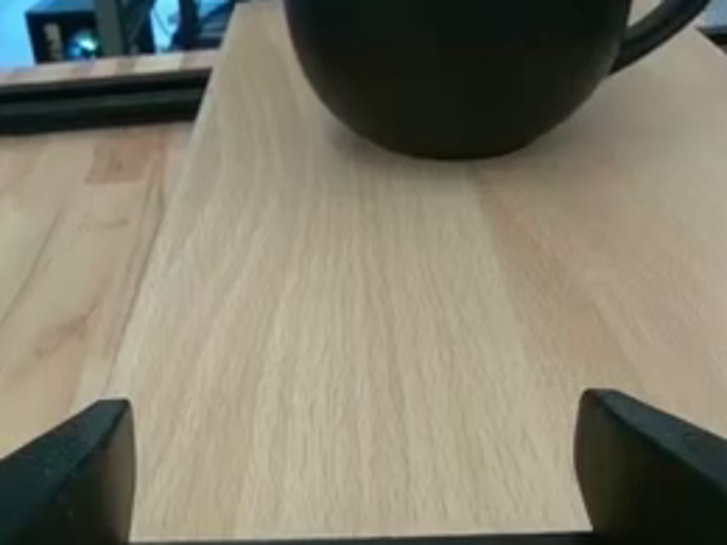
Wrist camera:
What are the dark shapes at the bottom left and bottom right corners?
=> The gripper's fingers
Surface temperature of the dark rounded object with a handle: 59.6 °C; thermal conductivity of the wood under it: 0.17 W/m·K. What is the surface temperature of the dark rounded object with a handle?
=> 59.6 °C
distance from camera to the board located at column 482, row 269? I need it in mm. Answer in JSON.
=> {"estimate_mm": 235}
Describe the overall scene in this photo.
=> A smooth, light wooden board or tabletop with visible grain fills most of the view, with a dark rounded object with a handle standing on it at the top. Two dark gripper fingers reach in from the lower corners. More wood and a dark strip are on the left, with blurry equipment in the background at the upper left.
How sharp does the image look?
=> Somewhat soft and blurry
